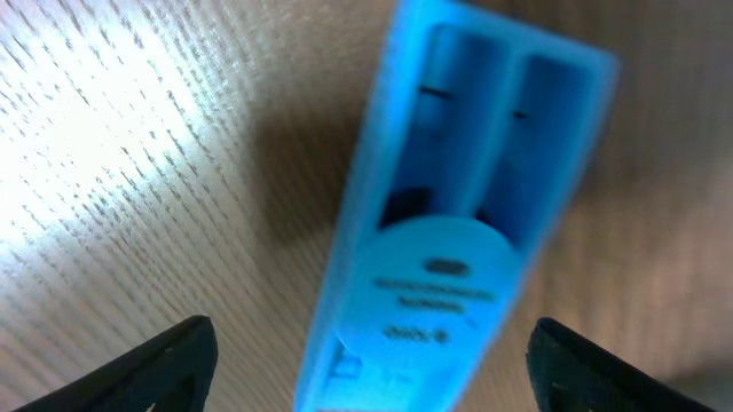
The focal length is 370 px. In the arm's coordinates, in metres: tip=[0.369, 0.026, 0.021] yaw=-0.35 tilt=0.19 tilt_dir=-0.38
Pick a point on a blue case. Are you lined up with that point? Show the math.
Blue case: pixel (459, 229)
Going straight down, the gripper lands at: (360, 317)
Offset right in the picture ~ 0.026 m
Offset up in the picture ~ 0.025 m
Picture right, in the arm's axes = (cos(yaw), sin(yaw)) = (cos(-0.35), sin(-0.35)) = (0.939, -0.343)
Picture up, in the arm's axes = (-sin(yaw), cos(yaw)) = (0.343, 0.939)
Move = offset right * picture right + offset up * picture up = 0.026 * (0.939, -0.343) + 0.025 * (0.343, 0.939) = (0.033, 0.015) m
Target = tip + move = (0.369, 0.026) + (0.033, 0.015) = (0.402, 0.041) m
Length of the move = sqrt(0.033**2 + 0.015**2) = 0.036 m
Lined up (within 0.02 m)? 0.036 >= 0.02, so no
